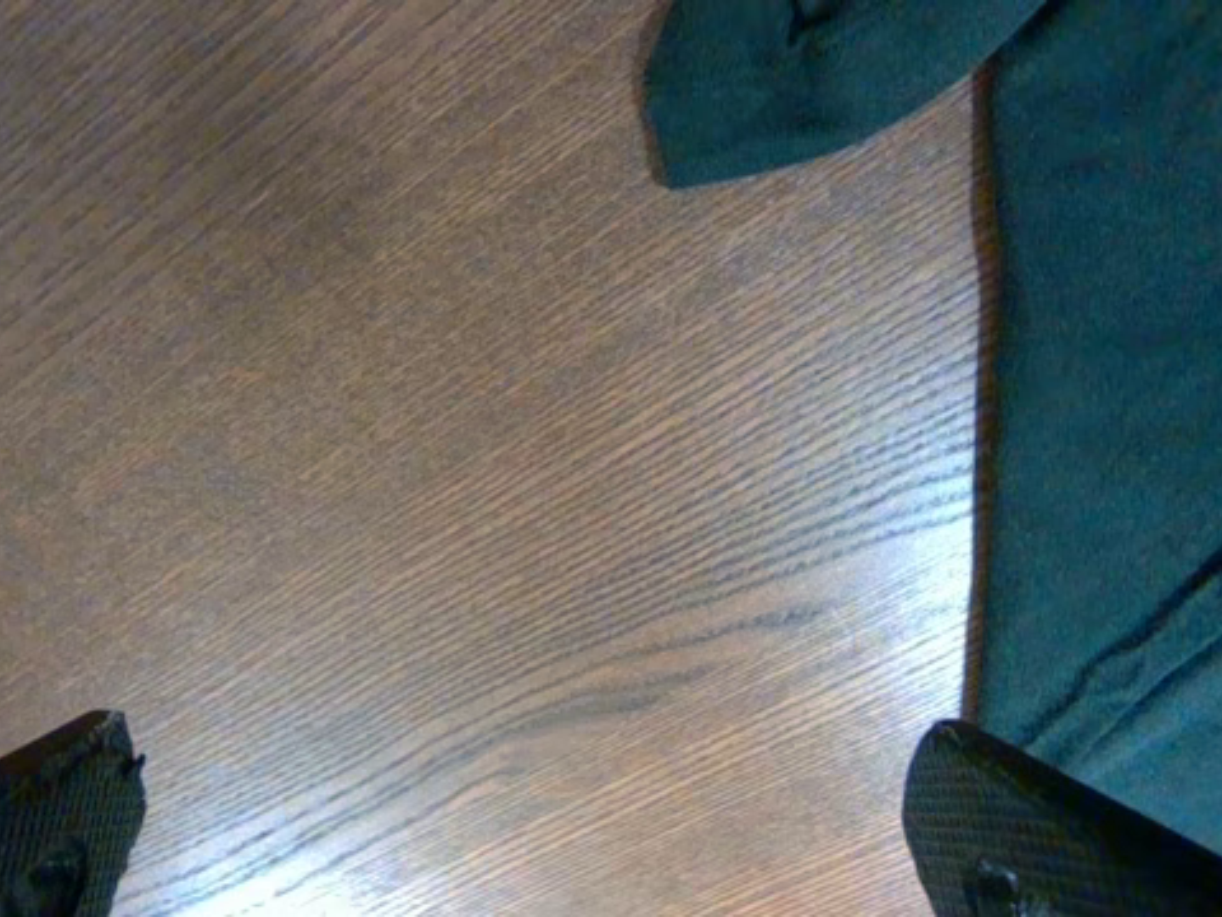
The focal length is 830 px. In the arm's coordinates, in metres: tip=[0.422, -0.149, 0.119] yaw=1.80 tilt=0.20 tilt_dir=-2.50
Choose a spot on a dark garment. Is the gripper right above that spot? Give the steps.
Dark garment: at (1167, 523)
Where the gripper would land: (564, 473)
Gap right in the image ≈ 0.151 m
Gap up in the image ≈ -0.008 m
Image right, in the arm's axes = (cos(yaw), sin(yaw)) = (cos(1.80), sin(1.80)) = (-0.227, 0.974)
Image up, in the arm's axes = (-sin(yaw), cos(yaw)) = (-0.974, -0.227)
Move = gap right × image right + gap up × image up = 0.151 × (-0.227, 0.974) + (-0.008) × (-0.974, -0.227) = (-0.026, 0.149) m
Goal = tip + move = (0.422, -0.149) + (-0.026, 0.149) = (0.396, 0.000) m
Length of the move = √((-0.026)² + 0.149²) = 0.151 m
Lined up (within 0.02 m)? 0.151 ≥ 0.02, so no
